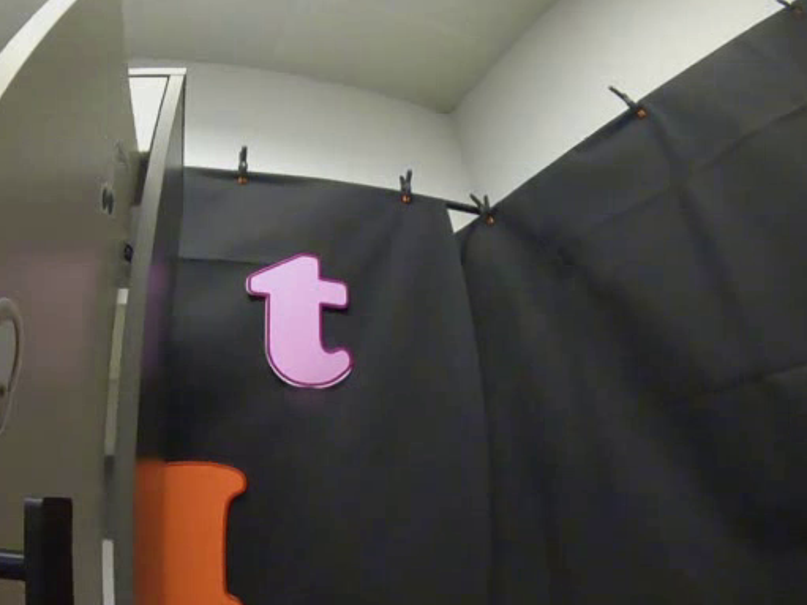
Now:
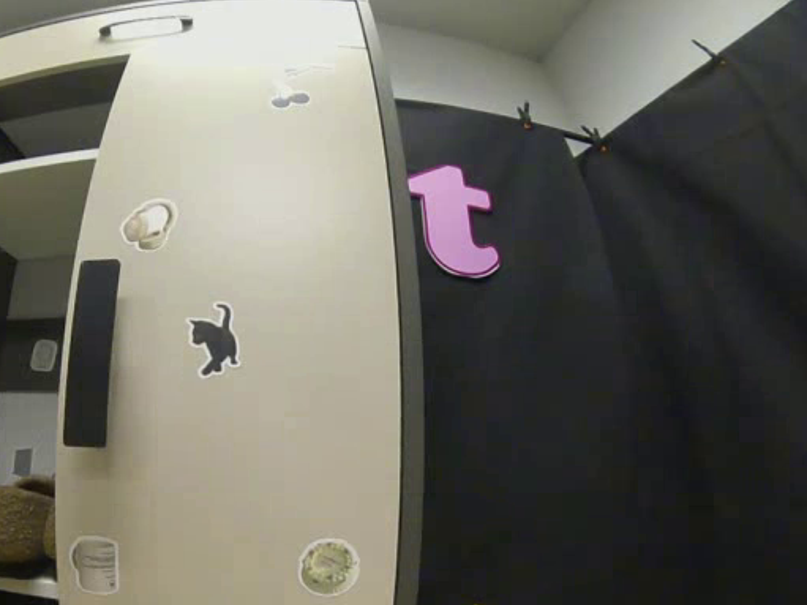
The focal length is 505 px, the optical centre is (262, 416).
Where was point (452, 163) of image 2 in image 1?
[308, 252]
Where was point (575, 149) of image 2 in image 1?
[458, 223]
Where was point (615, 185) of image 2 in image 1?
[497, 265]
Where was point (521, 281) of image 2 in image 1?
[375, 388]
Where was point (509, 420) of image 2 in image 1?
[345, 546]
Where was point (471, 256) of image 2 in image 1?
[317, 363]
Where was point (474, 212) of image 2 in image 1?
[327, 310]
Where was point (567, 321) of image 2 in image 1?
[422, 432]
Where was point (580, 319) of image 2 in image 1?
[438, 429]
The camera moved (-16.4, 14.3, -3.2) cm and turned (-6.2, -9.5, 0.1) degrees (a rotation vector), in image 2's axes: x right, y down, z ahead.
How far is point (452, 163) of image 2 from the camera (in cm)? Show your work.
Match in image 1: (308, 252)
Lens distortion: too large to triangulate
Depth ~ 88.3 cm
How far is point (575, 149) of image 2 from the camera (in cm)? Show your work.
Match in image 1: (458, 223)
Lens distortion: too large to triangulate
Depth ~ 87.7 cm
